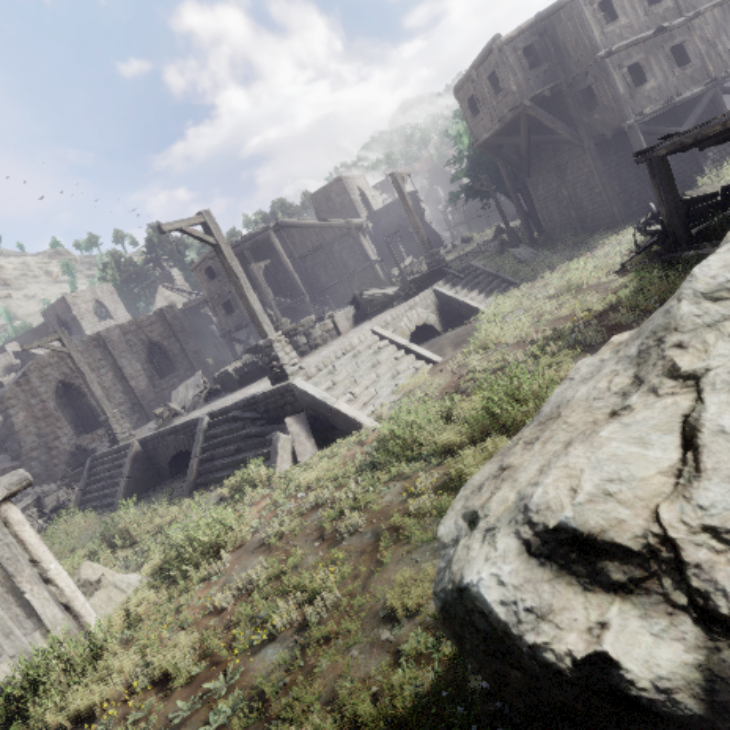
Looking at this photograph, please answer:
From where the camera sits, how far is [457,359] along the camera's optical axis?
13284mm

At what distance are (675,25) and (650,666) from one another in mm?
25988

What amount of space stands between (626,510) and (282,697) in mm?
3976

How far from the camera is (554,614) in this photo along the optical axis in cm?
185

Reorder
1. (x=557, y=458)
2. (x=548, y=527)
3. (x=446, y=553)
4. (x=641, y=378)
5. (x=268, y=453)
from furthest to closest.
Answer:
(x=268, y=453)
(x=641, y=378)
(x=446, y=553)
(x=557, y=458)
(x=548, y=527)

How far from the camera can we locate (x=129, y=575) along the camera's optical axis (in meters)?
9.31

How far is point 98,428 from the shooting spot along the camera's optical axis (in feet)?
113

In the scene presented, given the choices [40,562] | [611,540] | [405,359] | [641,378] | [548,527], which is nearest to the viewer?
[611,540]

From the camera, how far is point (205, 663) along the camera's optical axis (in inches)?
235

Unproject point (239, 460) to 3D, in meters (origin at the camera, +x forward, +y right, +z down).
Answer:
(12.64, -3.03, 2.29)

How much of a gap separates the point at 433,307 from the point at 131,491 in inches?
461

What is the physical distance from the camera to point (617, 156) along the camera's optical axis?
70.5 feet

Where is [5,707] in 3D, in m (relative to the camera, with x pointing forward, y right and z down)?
(7.08, -4.67, 4.44)

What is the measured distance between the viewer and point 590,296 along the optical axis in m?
12.6

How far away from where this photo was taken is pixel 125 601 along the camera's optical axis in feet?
28.2

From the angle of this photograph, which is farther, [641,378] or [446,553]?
[641,378]

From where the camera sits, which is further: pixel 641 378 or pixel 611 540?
pixel 641 378

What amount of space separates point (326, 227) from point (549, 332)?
28.2 meters

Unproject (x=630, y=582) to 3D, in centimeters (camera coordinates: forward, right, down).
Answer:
(181, 95, 78)

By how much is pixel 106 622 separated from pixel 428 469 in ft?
17.8

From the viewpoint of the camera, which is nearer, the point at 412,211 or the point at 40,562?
the point at 40,562

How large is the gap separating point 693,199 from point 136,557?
15103mm

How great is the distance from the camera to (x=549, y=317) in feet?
41.2
